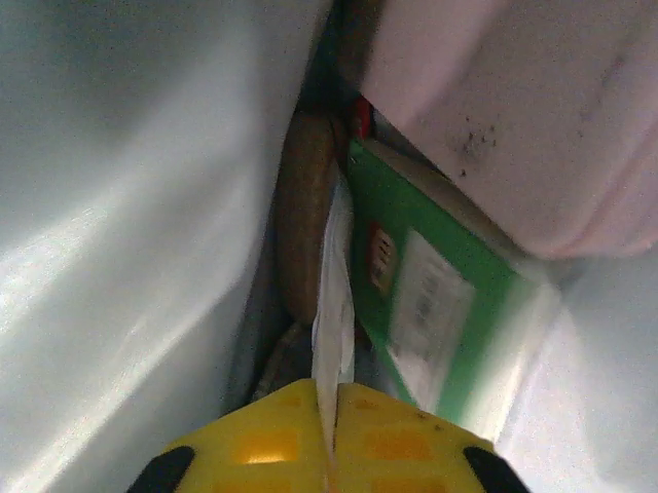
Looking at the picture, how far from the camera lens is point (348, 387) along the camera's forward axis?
0.085 metres

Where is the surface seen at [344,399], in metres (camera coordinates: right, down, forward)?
(0.003, 0.030, 0.080)

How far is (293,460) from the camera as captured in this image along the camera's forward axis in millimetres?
63

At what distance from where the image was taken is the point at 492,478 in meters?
0.056

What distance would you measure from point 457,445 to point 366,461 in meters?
0.015

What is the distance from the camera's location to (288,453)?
0.070m

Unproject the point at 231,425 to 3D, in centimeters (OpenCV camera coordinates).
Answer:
(-1.7, 3.1, 7.1)

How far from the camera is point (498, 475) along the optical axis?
5.6 cm

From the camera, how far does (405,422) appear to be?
72mm

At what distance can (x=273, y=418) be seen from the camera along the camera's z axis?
0.241 ft

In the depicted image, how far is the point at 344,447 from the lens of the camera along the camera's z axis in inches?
2.52

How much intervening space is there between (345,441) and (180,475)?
2.5cm

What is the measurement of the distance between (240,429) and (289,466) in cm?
1.5
